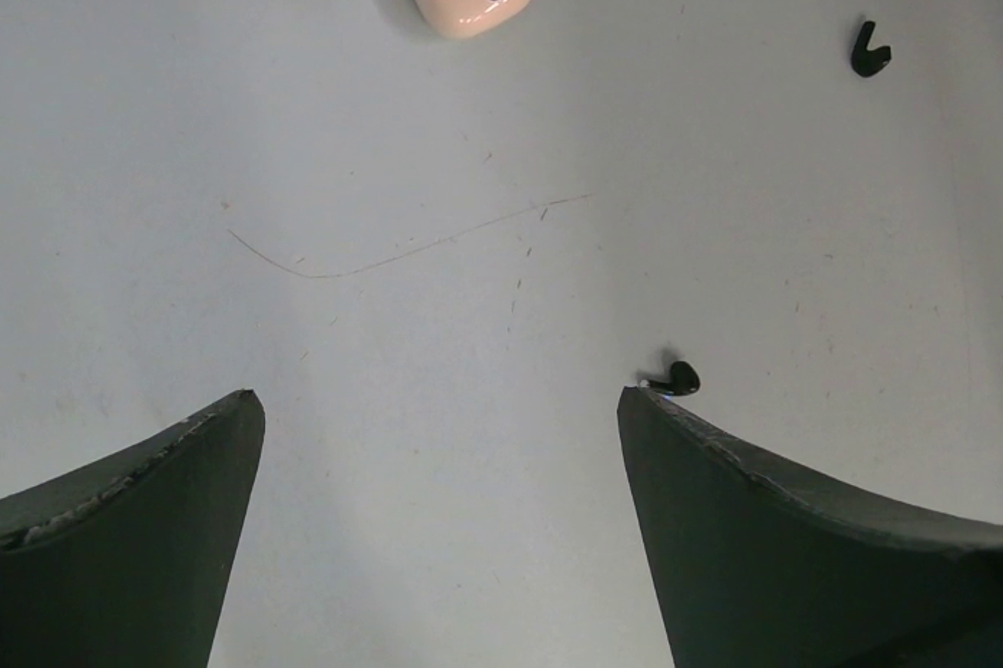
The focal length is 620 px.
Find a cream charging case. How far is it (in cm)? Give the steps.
Location: (469, 5)
Endpoints: (420, 7), (523, 7)
Size in pixels = 523 - 420 = 103 px
Physical size ≈ 4.4 cm
Distance = focal length * physical size / size in pixels = 620 * 4.4 / 103 = 26.5 cm
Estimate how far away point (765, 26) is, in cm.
32.6
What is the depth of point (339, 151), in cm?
25.3
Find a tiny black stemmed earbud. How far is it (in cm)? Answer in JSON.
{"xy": [871, 59], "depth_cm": 34.4}
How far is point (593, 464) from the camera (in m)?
0.315
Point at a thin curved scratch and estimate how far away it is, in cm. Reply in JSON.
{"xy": [447, 239], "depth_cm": 27.4}
